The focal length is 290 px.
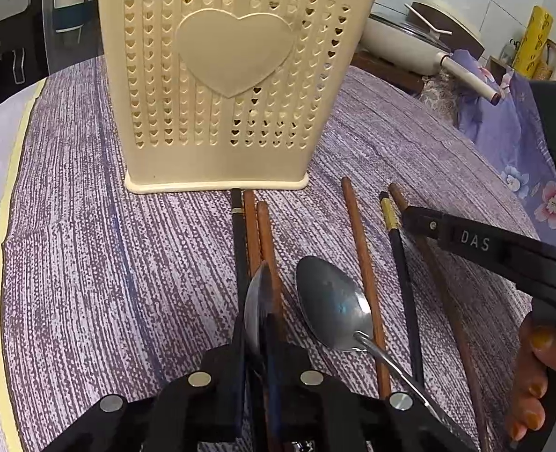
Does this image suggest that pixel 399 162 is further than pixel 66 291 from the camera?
Yes

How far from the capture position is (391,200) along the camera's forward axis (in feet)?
0.75

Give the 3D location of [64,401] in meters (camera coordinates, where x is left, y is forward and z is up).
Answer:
(0.096, 0.085, -0.079)

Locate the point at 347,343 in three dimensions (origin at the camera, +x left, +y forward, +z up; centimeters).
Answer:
(-3.6, 13.1, -5.7)

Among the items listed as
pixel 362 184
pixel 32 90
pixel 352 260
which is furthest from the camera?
pixel 32 90

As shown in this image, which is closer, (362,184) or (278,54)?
(278,54)

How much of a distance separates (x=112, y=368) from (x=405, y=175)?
280 mm

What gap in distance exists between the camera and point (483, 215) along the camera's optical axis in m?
0.26

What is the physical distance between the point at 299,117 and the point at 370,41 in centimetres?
68.8

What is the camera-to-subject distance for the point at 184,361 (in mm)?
115

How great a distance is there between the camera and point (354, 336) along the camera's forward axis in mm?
131

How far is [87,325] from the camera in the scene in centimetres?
11.3

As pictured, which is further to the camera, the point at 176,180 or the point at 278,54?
the point at 176,180

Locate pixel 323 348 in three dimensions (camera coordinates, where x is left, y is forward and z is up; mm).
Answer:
(-24, 134, -61)

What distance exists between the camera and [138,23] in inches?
3.80

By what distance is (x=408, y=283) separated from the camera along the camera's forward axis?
0.560 feet

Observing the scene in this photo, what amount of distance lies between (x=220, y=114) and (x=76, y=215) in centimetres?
11.2

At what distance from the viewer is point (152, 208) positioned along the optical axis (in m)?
0.17

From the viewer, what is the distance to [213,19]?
10.6 centimetres

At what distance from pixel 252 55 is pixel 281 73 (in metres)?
0.02

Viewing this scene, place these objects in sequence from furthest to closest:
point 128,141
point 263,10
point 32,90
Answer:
point 32,90
point 128,141
point 263,10

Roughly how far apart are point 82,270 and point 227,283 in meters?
0.08

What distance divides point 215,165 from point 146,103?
6.2cm
